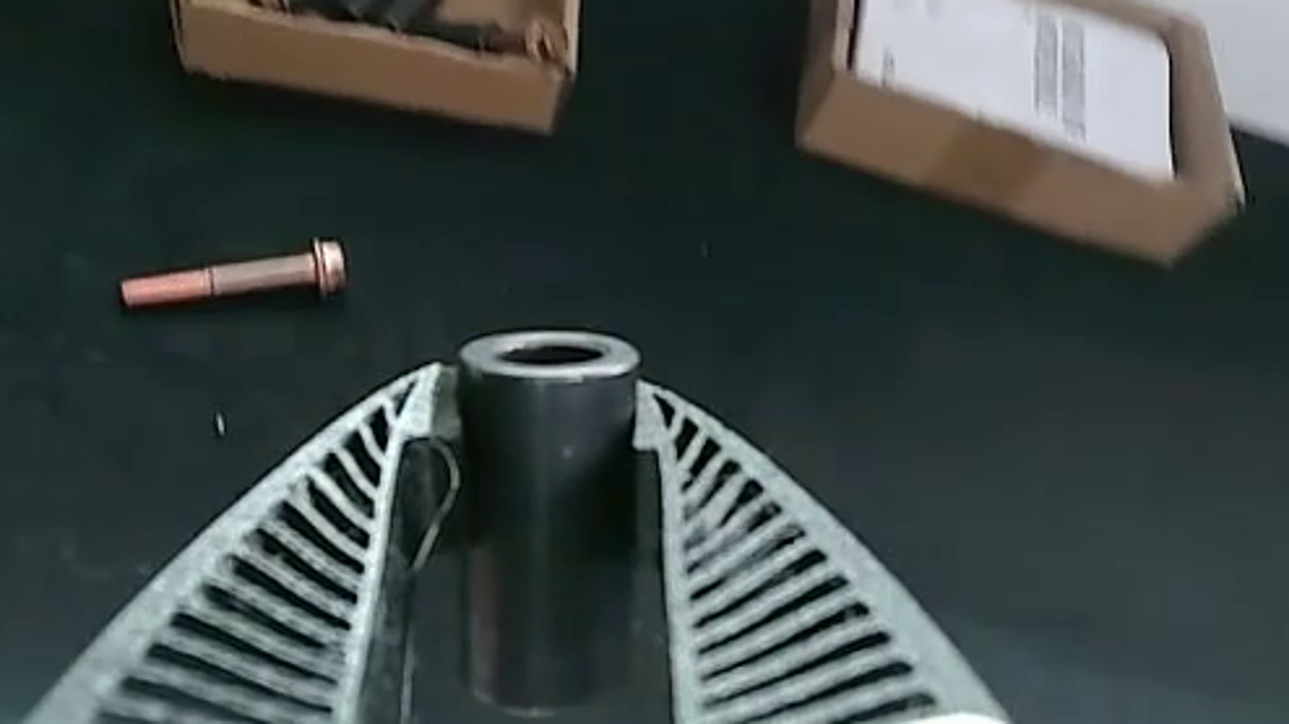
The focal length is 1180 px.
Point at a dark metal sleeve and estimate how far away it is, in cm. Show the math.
Pixel: (548, 399)
Endpoints: (470, 520), (634, 523)
Apparent span = √((634 − 470)² + (523 − 520)²) = 164 px
True span ≈ 1.8 cm
Distance from the camera = focal length × true span / apparent span = 1180 × 1.8 / 164 = 13.0 cm
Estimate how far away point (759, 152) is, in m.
0.52
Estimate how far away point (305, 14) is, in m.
0.48
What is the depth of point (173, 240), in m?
0.44
